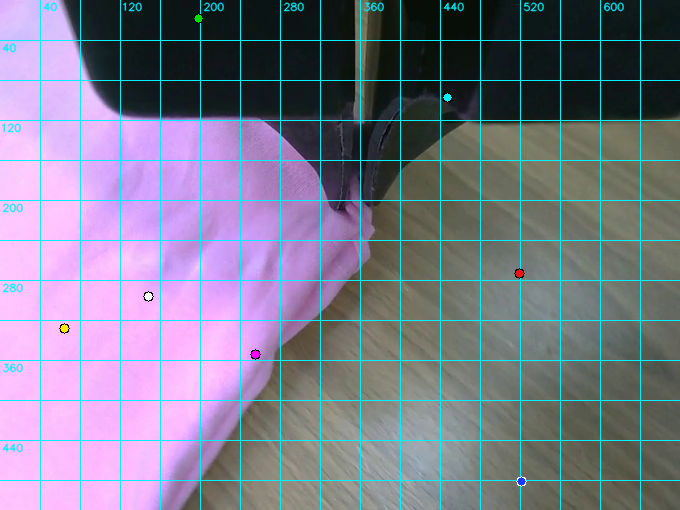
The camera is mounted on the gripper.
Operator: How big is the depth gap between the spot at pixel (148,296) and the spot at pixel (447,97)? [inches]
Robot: 4.3
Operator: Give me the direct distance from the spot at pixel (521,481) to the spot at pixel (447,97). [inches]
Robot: 5.2
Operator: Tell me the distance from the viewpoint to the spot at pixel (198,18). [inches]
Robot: 1.1
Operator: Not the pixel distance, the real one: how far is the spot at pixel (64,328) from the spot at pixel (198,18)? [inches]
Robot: 6.2
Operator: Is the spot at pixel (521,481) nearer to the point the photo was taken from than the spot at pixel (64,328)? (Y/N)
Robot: Y
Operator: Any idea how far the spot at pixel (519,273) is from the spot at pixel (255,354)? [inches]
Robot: 3.8
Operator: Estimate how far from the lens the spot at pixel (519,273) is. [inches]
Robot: 5.9
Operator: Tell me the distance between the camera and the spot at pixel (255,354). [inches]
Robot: 5.4
